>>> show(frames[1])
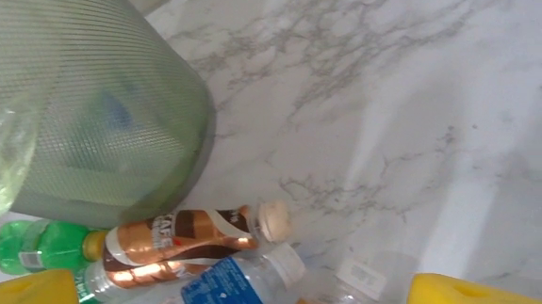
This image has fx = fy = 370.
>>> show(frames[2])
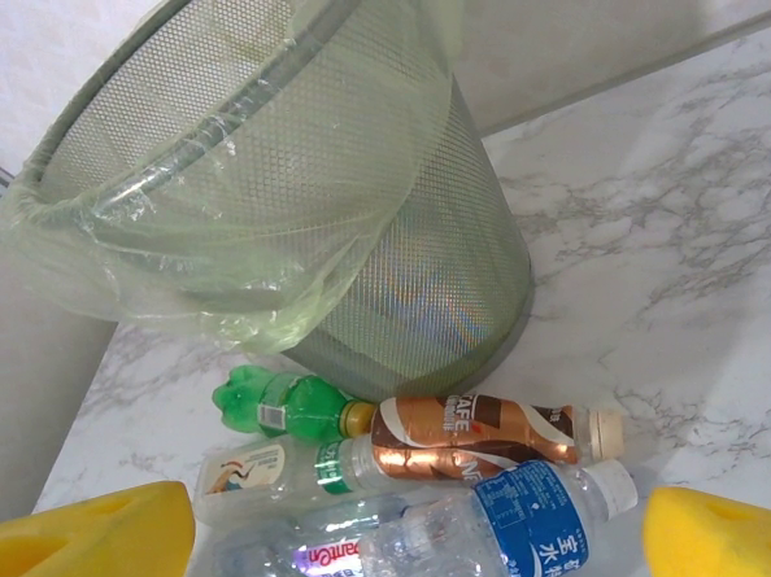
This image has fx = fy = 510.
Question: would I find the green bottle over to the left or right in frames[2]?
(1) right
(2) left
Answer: 2

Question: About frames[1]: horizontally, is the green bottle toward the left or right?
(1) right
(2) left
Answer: 2

